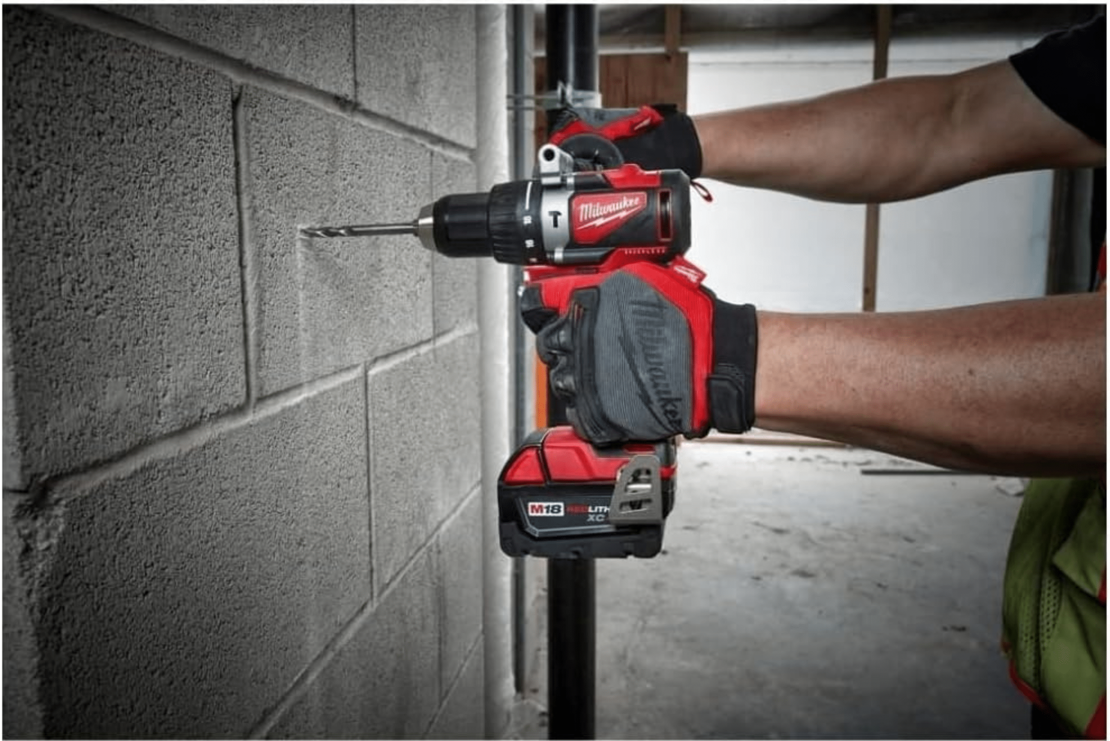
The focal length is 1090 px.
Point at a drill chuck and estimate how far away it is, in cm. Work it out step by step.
Position in the image: (483, 224)
Edges: (417, 226), (538, 222)
Size in the image = √((538 − 417)² + (226 − 222)²) = 121 px
Real size ≈ 8.3 cm
Distance = focal length × real size / size in the image = 1090 × 8.3 / 121 = 74.8 cm
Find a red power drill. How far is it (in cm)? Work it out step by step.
Position in the image: (585, 254)
Edges: (548, 144), (592, 557)
Size in the image = √((592 − 548)² + (557 − 144)²) = 415 px
Real size ≈ 28.6 cm
Distance = focal length × real size / size in the image = 1090 × 28.6 / 415 = 75.1 cm
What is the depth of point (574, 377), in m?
0.70
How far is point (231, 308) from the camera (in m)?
0.65
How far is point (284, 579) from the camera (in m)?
0.72
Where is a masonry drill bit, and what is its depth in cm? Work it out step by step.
Position in the image: (361, 230)
Edges: (301, 232), (416, 227)
Size in the image = √((416 − 301)² + (232 − 227)²) = 115 px
Real size ≈ 8.0 cm
Distance = focal length × real size / size in the image = 1090 × 8.0 / 115 = 75.8 cm
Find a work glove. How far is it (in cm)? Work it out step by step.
Position in the image: (647, 354)
Edges: (525, 316), (754, 380)
Size in the image = √((754 − 525)² + (380 − 316)²) = 238 px
Real size ≈ 14.9 cm
Distance = focal length × real size / size in the image = 1090 × 14.9 / 238 = 68.2 cm
